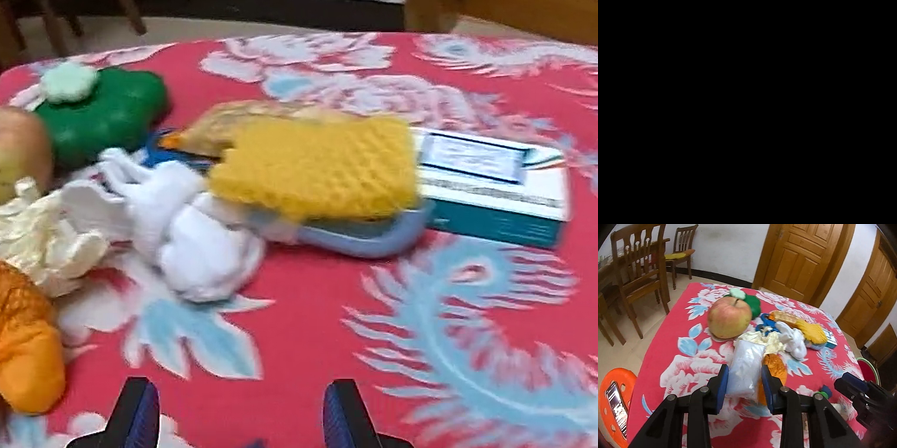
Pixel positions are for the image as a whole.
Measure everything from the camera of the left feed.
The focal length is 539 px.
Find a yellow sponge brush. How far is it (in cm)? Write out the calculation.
Location: (314, 170)
Edges: (209, 169), (417, 163)
Span in the image = √((417 - 209)² + (169 - 163)²) = 208 px
True span ≈ 8.3 cm
Distance = focal length × true span / span in the image = 539 × 8.3 / 208 = 21.5 cm
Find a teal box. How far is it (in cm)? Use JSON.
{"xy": [497, 183], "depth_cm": 21.0}
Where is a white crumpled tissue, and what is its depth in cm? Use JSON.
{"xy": [189, 225], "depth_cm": 20.8}
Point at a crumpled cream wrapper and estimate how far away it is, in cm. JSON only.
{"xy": [37, 234], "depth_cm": 20.9}
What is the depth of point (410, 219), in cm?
20.2
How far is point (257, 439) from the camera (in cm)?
15.9
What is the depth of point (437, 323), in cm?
19.2
